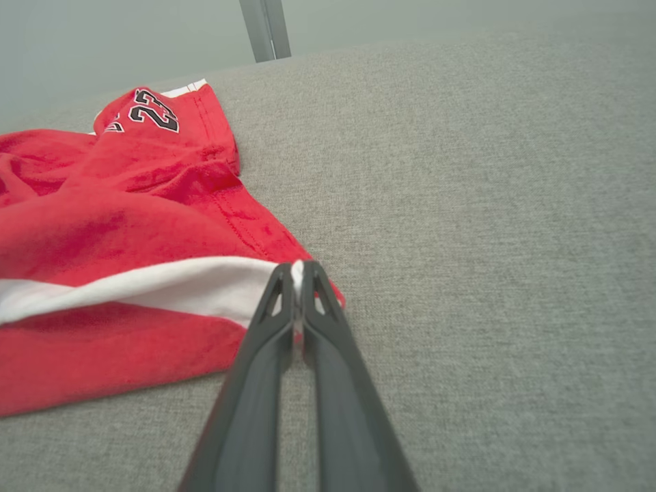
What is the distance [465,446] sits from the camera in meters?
0.113

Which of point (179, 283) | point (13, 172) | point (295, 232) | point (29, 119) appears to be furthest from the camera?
point (29, 119)

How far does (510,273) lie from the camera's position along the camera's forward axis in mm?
147

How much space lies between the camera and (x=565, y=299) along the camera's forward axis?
0.138 m

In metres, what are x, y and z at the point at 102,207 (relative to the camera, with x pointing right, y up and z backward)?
(-0.087, 0.015, -0.120)

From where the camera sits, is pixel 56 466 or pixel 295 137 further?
pixel 295 137

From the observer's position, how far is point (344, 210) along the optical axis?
176 mm

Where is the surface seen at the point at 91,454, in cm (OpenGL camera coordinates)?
(-9.2, -8.1, -11.8)

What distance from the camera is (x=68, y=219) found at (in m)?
0.116

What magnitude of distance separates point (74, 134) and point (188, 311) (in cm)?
20.7

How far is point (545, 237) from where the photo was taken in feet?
0.512

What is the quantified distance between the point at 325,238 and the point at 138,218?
84 millimetres

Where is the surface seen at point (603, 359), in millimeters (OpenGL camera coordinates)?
(94, -39, -125)

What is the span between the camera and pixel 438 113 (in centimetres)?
22.5

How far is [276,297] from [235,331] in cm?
4.2

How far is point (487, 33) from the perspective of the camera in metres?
0.318

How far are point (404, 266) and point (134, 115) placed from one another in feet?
0.634

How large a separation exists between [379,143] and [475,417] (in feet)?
0.495

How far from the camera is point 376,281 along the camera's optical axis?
14.9 centimetres

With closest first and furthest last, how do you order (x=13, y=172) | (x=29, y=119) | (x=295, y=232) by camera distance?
(x=295, y=232) → (x=13, y=172) → (x=29, y=119)

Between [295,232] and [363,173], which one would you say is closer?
[295,232]

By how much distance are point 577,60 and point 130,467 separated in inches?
14.31

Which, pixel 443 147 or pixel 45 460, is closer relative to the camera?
pixel 45 460
